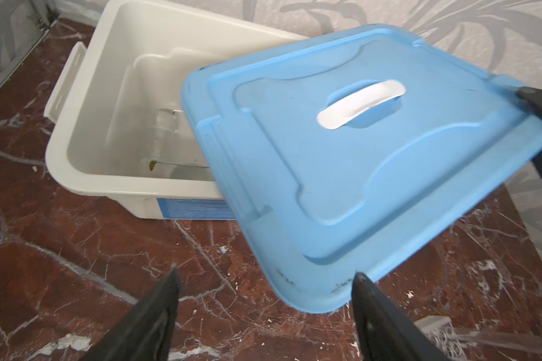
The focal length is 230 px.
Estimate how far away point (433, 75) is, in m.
0.25
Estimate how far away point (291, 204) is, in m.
0.15
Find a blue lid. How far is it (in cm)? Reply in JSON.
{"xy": [343, 197], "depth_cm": 15.8}
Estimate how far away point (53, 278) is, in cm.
27.0
